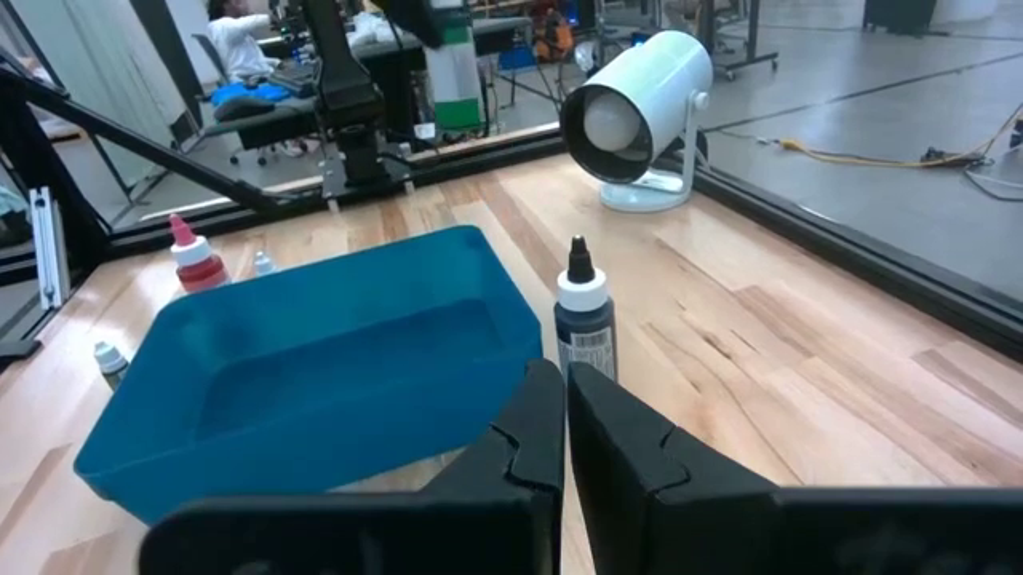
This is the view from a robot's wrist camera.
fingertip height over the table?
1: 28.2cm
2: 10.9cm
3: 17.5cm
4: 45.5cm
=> 3: 17.5cm
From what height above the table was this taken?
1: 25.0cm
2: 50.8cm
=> 1: 25.0cm
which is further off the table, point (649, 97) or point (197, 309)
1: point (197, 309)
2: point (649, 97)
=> 2: point (649, 97)
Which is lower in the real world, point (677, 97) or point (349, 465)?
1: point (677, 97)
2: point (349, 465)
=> 2: point (349, 465)
